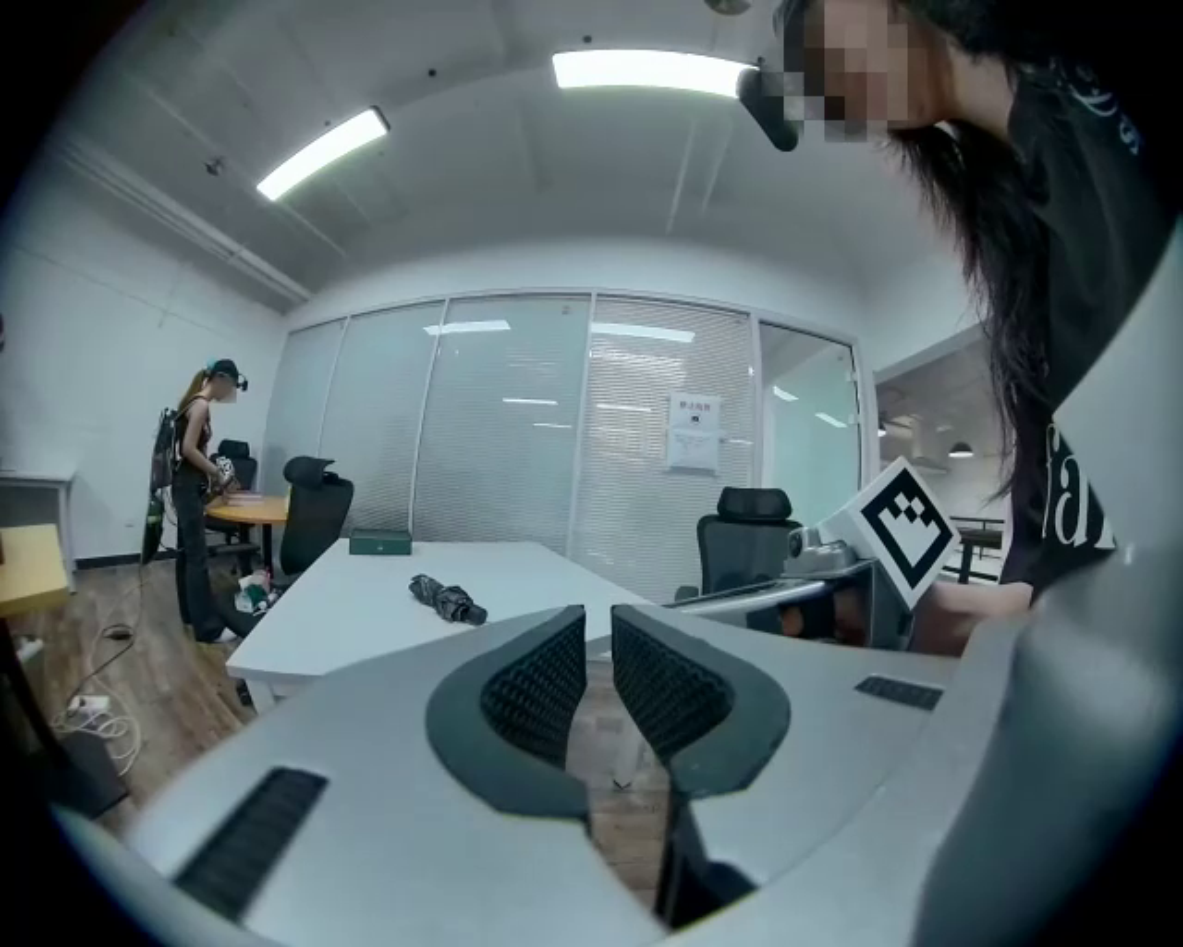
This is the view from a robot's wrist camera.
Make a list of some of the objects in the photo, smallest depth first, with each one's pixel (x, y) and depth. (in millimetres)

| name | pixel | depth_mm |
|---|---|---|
| black folded umbrella | [453, 603] | 567 |
| dark green box | [361, 541] | 847 |
| black office chair | [745, 542] | 1173 |
| white paper sign | [694, 433] | 1581 |

